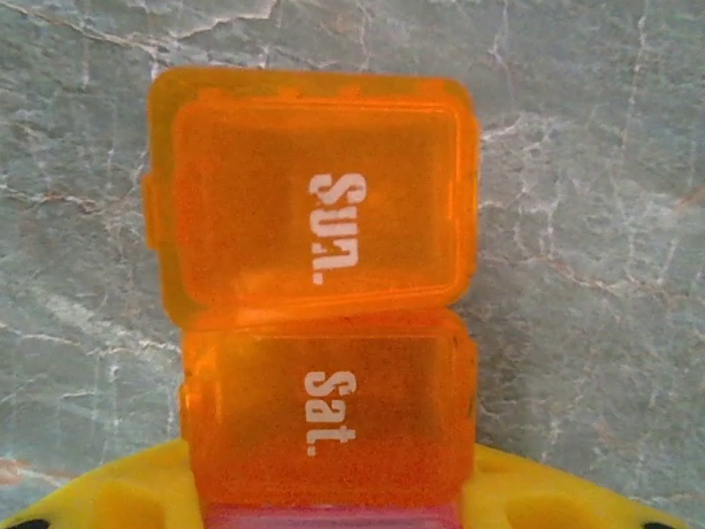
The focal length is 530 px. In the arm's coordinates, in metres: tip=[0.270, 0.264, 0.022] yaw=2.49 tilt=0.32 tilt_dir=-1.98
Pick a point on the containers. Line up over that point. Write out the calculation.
Containers: at (312, 392)
Going straight down, the gripper lands at: (345, 464)
Error right in the picture ≈ -0.003 m
Error up in the picture ≈ 0.022 m
Picture right, in the arm's axes = (cos(yaw), sin(yaw)) = (cos(2.49), sin(2.49)) = (-0.795, 0.606)
Picture up, in the arm's axes = (-sin(yaw), cos(yaw)) = (-0.606, -0.795)
Move = error right · picture right + error up · picture up = -0.003 · (-0.795, 0.606) + 0.022 · (-0.606, -0.795) = (-0.011, -0.019) m
Target = tip + move = (0.270, 0.264) + (-0.011, -0.019) = (0.259, 0.245) m
Distance to move = √((-0.011)² + (-0.019)²) = 0.022 m
Lined up before the move (within 0.02 m)? 0.022 ≥ 0.02, so no
